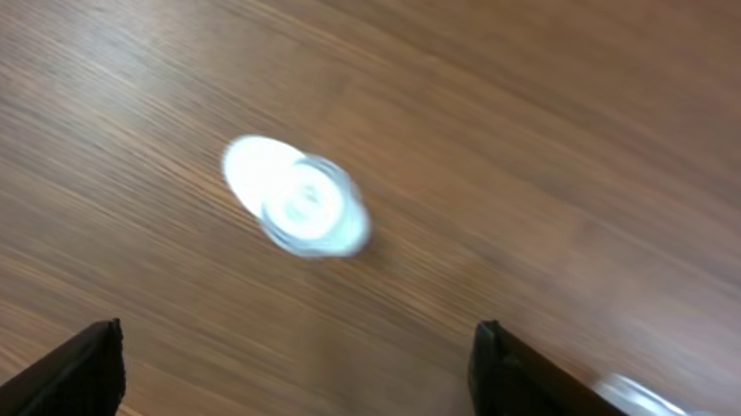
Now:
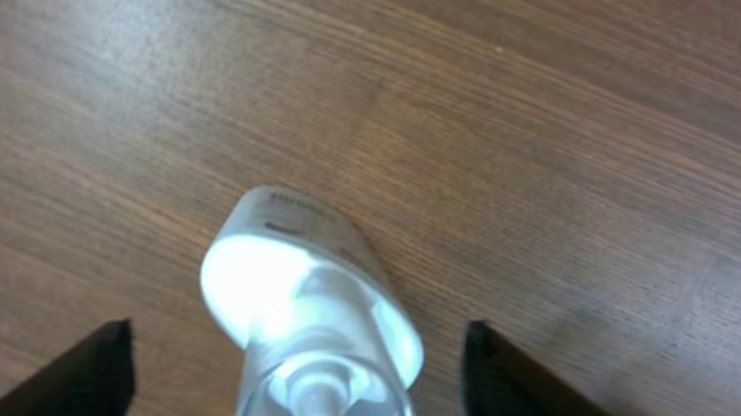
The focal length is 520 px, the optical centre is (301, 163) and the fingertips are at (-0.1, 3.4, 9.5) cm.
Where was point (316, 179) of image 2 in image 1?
[296, 143]
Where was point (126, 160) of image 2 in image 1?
[155, 120]
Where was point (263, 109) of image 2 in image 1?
[261, 89]
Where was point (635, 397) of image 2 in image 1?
[528, 326]
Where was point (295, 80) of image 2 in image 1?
[286, 71]
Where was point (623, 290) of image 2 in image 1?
[520, 243]
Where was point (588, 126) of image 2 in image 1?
[495, 118]
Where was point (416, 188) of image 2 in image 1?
[369, 155]
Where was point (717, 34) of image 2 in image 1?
[584, 60]
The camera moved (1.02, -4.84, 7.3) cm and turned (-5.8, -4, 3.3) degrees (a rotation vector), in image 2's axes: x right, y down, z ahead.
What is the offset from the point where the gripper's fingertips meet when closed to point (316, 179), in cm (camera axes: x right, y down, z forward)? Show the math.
In image 1: (296, 143)
Lens distortion: small
Without the rotation = (296, 143) rotated by (5.8, 4, -3.3) degrees = (330, 89)
Disparity in y = 89 − 179 = -90 px
Pixels from centre = 89 − 163 = -74 px
Depth = (focal length × move down − pixels from centre × move ahead) / disparity = (520 × (-4.84) − (-74) × 7.3) / (-90) = (-2516.8 − (-540.2)) / (-90) = -1976.6 / (-90) = 22.0 cm
Right of the camera = (x − centre x) × depth / focal length = (316 − 301) × 22.0 / 520 = 0.6 cm
Down from the camera = (y − centre y) × depth / focal length = (179 − 163) × 22.0 / 520 = 0.7 cm
Offset = (right, down, depth) − fingertips = (0.6, 0.7, 22.0) − (-0.1, 3.4, 9.5) = (0.7, -2.7, 12.5) cm
Is that point where the fingertips would close? no
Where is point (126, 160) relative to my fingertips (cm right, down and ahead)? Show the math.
In image 1: (155, 120)
Lens distortion: small
Without the rotation = (155, 120) rotated by (5.8, 4, -3.3) degrees = (188, 75)
Disparity in y = 75 − 160 = -85 px
Pixels from centre = 75 − 163 = -88 px
Depth = (focal length × move down − pixels from centre × move ahead) / disparity = (520 × (-4.84) − (-88) × 7.3) / (-85) = (-2516.8 − (-642.4)) / (-85) = -1874.4 / (-85) = 22.1 cm
Right of the camera = (x − centre x) × depth / focal length = (126 − 301) × 22.1 / 520 = -7.4 cm
Down from the camera = (y − centre y) × depth / focal length = (160 − 163) × 22.1 / 520 = -0.1 cm
Offset = (right, down, depth) − fingertips = (-7.4, -0.1, 22.1) − (-0.1, 3.4, 9.5) = (-7.3, -3.5, 12.6) cm
Is that point where the fingertips would close? no
